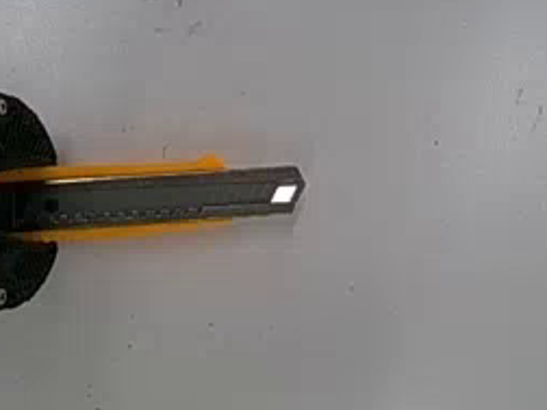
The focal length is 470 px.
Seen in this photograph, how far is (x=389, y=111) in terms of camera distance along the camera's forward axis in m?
0.219

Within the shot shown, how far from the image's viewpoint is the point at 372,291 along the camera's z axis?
22.0 cm

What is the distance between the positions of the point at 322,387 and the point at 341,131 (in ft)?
0.375

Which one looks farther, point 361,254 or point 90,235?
point 361,254

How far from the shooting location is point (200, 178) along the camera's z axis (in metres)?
0.182

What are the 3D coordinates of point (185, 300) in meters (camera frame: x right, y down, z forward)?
(-0.038, 0.041, 0.198)

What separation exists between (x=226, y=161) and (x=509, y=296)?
0.147 metres

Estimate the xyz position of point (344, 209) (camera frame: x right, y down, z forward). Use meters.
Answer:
(0.030, 0.002, 0.215)

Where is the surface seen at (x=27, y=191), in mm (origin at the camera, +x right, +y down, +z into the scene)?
(-93, -5, 166)

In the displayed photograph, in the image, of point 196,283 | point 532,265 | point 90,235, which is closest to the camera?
point 90,235

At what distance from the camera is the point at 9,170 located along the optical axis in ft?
0.496

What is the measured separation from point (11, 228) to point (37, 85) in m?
0.060

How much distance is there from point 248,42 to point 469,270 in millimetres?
145

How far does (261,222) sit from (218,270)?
2.8cm

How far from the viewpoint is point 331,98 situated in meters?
0.212

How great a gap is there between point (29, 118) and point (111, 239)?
0.059 m

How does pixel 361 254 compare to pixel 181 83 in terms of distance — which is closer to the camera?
pixel 181 83

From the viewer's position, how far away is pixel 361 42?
0.704ft

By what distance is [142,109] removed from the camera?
7.52 inches

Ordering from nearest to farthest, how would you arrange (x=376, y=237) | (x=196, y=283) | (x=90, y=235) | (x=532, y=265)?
(x=90, y=235) < (x=196, y=283) < (x=376, y=237) < (x=532, y=265)

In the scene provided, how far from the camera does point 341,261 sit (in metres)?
0.216

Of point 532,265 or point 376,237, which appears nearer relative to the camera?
point 376,237

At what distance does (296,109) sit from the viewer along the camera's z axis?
0.683ft
